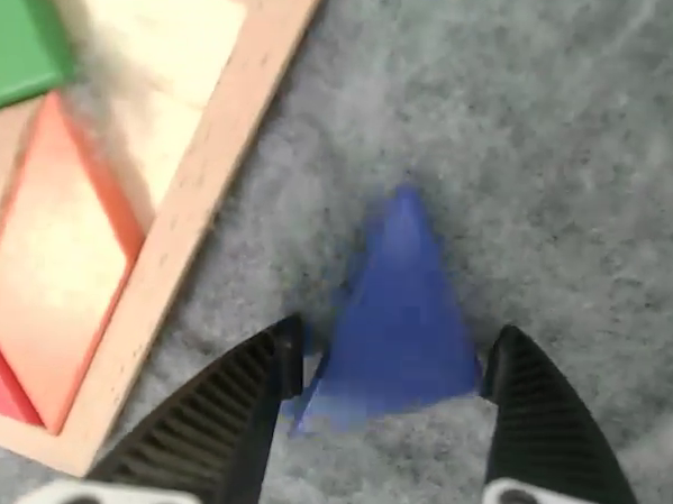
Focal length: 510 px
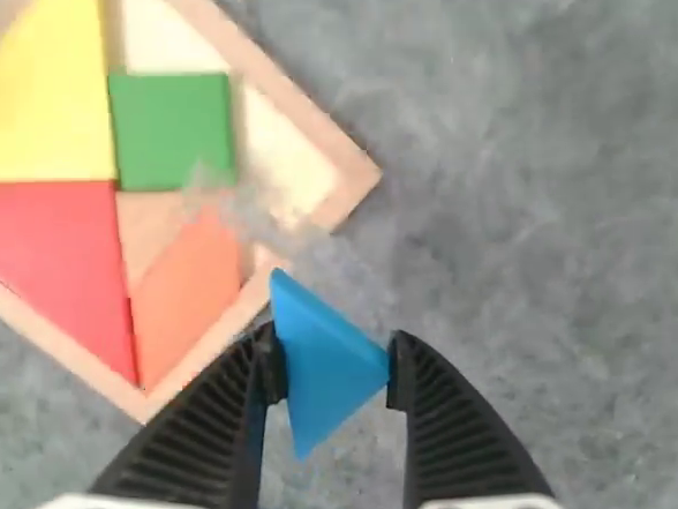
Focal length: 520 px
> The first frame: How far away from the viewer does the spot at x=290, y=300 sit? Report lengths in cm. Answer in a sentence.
It's 11.8 centimetres away.
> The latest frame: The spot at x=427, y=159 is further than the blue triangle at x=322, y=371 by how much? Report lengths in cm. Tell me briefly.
6.6 centimetres farther.
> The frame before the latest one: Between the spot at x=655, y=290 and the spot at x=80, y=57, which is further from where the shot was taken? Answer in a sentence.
The spot at x=655, y=290 is further.
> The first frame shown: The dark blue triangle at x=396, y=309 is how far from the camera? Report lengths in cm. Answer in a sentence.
The depth is 10.9 centimetres.
